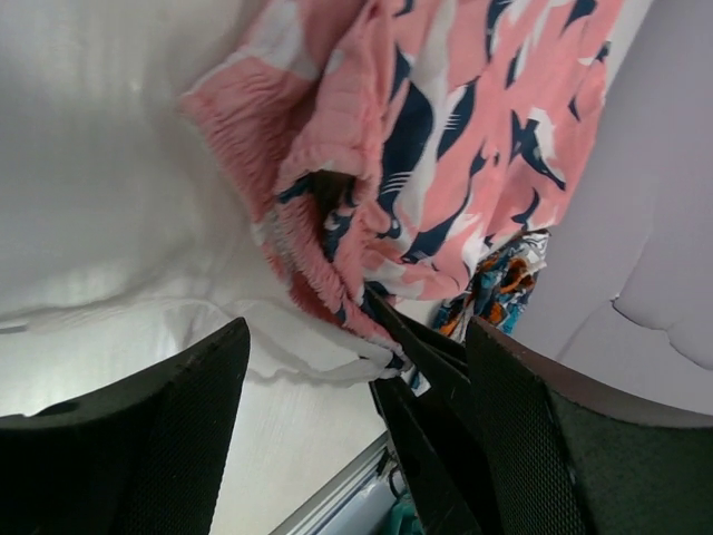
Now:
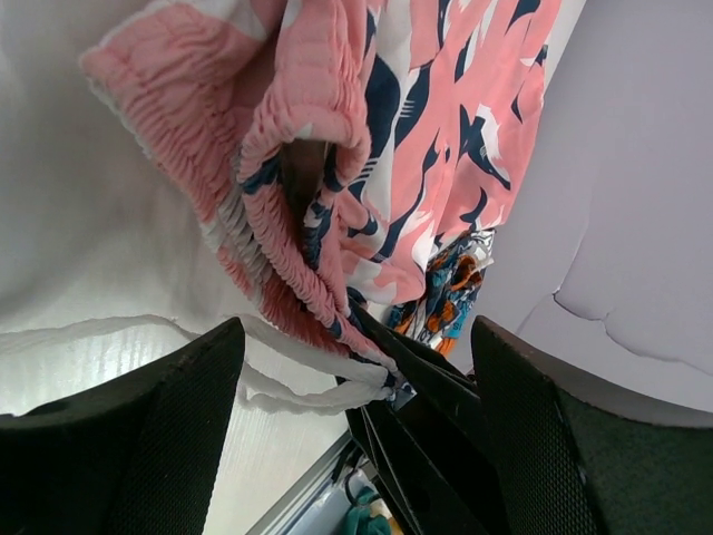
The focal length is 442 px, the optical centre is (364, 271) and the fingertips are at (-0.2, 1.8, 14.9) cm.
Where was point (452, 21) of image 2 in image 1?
[501, 35]
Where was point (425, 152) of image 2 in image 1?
[471, 159]
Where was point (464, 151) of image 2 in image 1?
[516, 153]
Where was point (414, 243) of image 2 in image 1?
[464, 244]
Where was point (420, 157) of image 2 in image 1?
[466, 164]
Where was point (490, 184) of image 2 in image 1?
[544, 185]
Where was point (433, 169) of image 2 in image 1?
[481, 174]
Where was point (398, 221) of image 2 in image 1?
[443, 223]
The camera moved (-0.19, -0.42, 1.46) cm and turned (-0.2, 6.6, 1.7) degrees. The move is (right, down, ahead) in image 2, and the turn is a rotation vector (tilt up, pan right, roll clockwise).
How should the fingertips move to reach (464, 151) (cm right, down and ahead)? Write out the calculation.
In image 1: (516, 153)
Lens distortion: small
Without the rotation = (516, 153) rotated by (0.2, -6.6, -1.7) degrees = (458, 152)
Disparity in x = 458 - 464 = -6 px, too small to triangulate
Depth ~ 35.2 cm
Right of the camera = (x - centre x) * depth / focal length = (464 - 364) * 35.2 / 442 = 8.0 cm
Down from the camera = (y - centre y) * depth / focal length = (151 - 271) * 35.2 / 442 = -9.6 cm
Offset = (right, down, depth) - fingertips = (8.0, -9.6, 35.2) - (-0.2, 1.8, 14.9) = (8.2, -11.4, 20.3) cm
Is that point where the fingertips would close? no
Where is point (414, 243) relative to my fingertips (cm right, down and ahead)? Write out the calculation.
In image 1: (464, 244)
Lens distortion: small
Without the rotation = (464, 244) rotated by (0.2, -6.6, -1.7) degrees = (411, 241)
Disparity in x = 411 - 414 = -3 px, too small to triangulate
Depth ~ 27.1 cm
Right of the camera = (x - centre x) * depth / focal length = (414 - 364) * 27.1 / 442 = 3.1 cm
Down from the camera = (y - centre y) * depth / focal length = (243 - 271) * 27.1 / 442 = -1.7 cm
Offset = (right, down, depth) - fingertips = (3.1, -1.7, 27.1) - (-0.2, 1.8, 14.9) = (3.3, -3.5, 12.2) cm
Is that point where the fingertips would close? no
